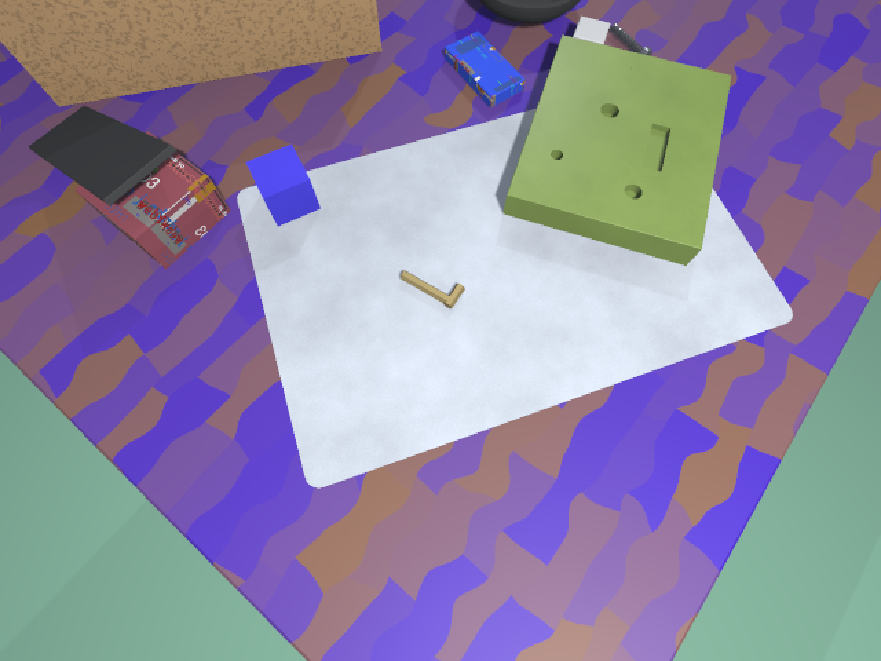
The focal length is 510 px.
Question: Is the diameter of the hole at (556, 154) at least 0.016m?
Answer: No

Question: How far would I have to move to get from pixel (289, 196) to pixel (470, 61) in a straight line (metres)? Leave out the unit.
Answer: 0.179

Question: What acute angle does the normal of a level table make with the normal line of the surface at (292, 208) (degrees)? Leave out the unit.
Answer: 90

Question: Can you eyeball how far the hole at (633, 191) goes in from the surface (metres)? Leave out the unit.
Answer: 0.007

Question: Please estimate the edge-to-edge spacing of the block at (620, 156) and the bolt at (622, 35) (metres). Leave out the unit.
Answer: 0.015

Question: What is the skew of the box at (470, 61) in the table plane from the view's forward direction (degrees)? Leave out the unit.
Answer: 35

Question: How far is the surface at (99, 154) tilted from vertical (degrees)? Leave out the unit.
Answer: 68

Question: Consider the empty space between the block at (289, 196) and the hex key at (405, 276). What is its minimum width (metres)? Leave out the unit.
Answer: 0.078

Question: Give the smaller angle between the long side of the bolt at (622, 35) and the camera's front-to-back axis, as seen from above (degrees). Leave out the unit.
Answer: 35

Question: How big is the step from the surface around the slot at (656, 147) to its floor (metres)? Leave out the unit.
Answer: 0.005

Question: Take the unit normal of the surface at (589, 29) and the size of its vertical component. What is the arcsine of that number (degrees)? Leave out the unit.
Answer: 90

